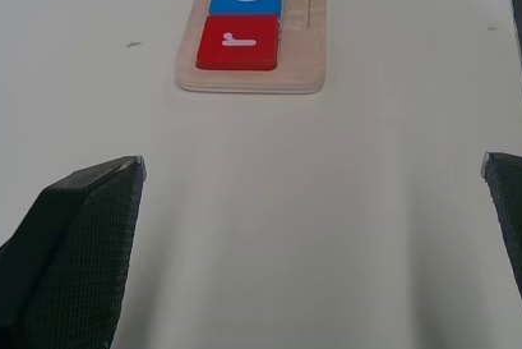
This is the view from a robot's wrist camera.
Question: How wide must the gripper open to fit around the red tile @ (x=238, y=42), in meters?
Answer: I'd estimate 0.030m.

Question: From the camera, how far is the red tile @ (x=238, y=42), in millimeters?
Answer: Approximately 195mm.

